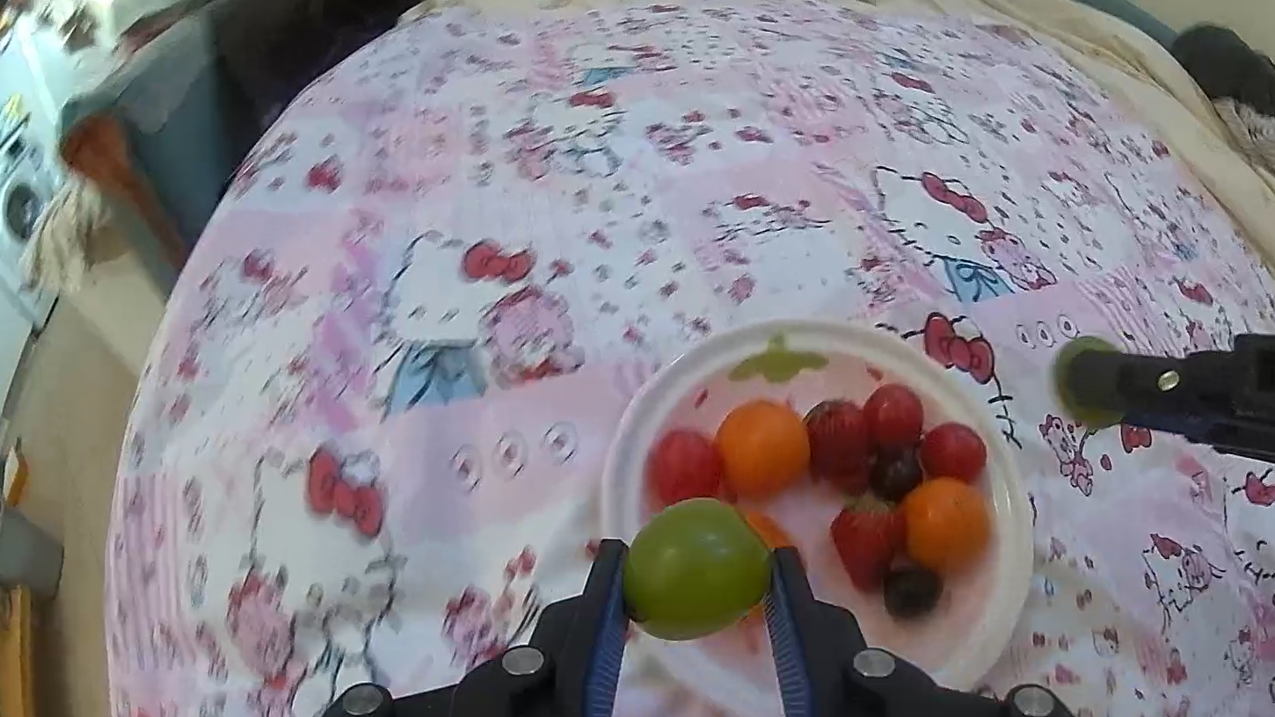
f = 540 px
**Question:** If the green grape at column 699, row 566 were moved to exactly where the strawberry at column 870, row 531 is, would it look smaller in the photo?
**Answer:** yes

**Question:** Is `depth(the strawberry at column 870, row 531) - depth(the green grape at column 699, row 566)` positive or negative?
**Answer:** positive

